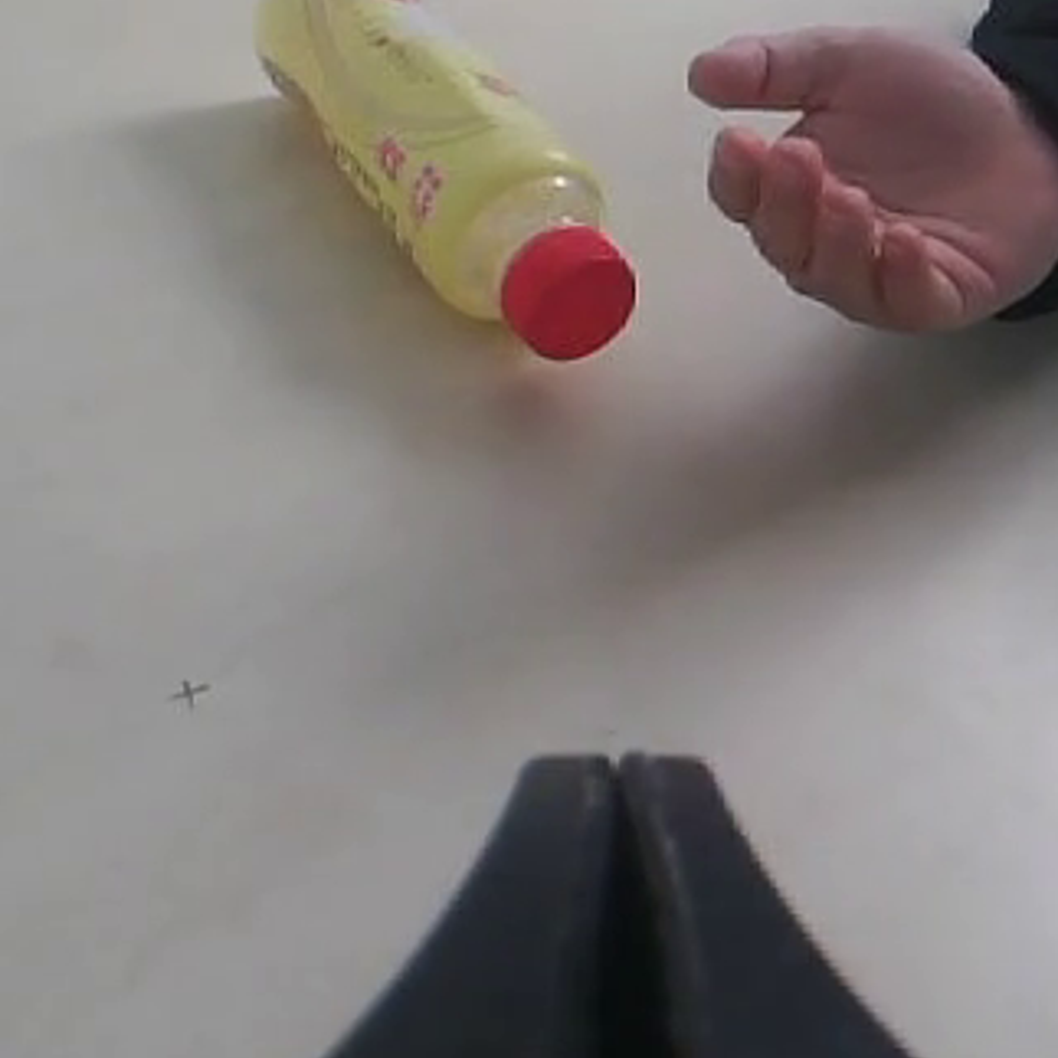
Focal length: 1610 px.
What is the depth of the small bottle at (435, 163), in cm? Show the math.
Actual size: about 5.9 cm
Endpoints: (381, 215), (512, 92)
Size in pixels = sqrt((512 - 381)^2 + (215 - 92)^2) = 180 px
Depth = focal length * actual size / size in pixels = 1610 * 5.9 / 180 = 52.8 cm
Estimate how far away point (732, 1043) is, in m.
0.08
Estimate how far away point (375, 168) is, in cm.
53.6
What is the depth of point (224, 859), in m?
0.36
